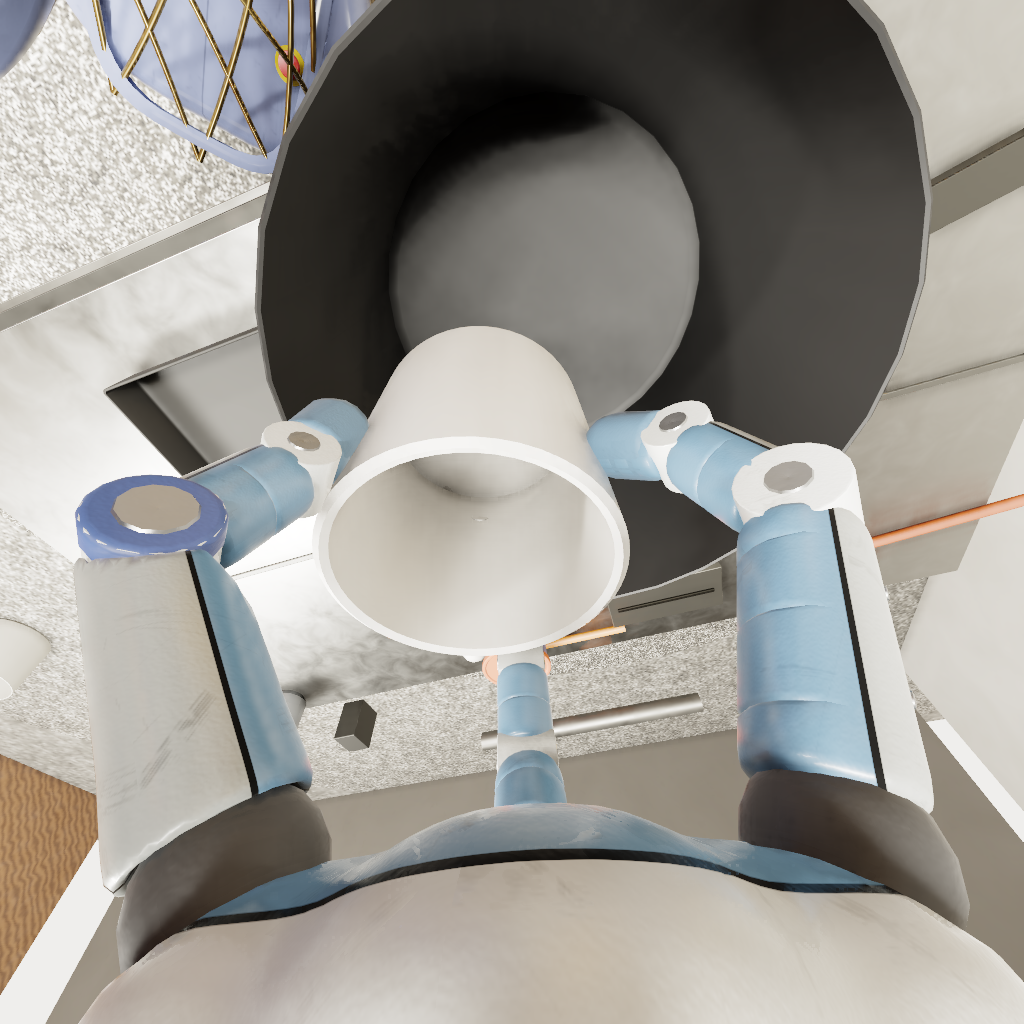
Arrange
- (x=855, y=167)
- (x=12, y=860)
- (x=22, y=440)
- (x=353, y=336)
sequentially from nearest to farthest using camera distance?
(x=855, y=167), (x=353, y=336), (x=22, y=440), (x=12, y=860)

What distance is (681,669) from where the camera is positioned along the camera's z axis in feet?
7.305

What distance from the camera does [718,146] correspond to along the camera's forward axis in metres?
0.315

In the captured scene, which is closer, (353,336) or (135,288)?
(353,336)

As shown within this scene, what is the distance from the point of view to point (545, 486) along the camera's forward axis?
191 mm

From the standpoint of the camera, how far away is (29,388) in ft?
1.697

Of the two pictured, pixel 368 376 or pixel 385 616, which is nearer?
pixel 385 616

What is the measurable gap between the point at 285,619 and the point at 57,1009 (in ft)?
13.521

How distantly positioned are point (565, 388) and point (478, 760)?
3.149 m

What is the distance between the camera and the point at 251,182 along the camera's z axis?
0.988 meters

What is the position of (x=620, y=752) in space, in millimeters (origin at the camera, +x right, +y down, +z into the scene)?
(694, 1539, 2724)

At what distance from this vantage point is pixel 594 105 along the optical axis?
1.223ft

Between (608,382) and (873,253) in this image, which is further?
(608,382)

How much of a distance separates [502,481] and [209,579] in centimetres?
14.4

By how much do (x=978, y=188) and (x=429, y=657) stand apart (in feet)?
3.205

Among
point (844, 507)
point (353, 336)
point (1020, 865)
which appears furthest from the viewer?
point (1020, 865)

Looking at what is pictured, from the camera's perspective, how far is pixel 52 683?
2.156m

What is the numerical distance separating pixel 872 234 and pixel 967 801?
3154mm

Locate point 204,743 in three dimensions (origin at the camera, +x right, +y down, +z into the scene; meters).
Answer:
(-0.033, 0.025, 0.046)

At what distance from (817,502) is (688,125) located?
15.78 inches

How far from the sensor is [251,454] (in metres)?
0.084

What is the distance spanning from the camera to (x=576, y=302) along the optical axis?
470 mm

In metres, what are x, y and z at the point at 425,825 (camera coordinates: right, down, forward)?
(-0.559, 2.027, 2.752)
